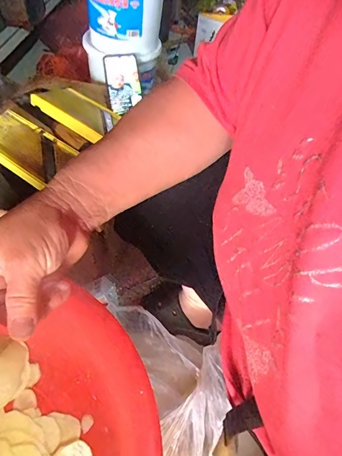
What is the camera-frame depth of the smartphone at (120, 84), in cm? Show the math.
Opposite edges: (114, 55), (124, 114)
True size across the line of sight: about 13.4 cm
Size in pixels = sqrt((124 - 114)^2 + (114 - 55)^2) = 60 px
Focal length: about 340 px
Depth = focal length * true size / size in pixels = 340 * 13.4 / 60 = 75.9 cm
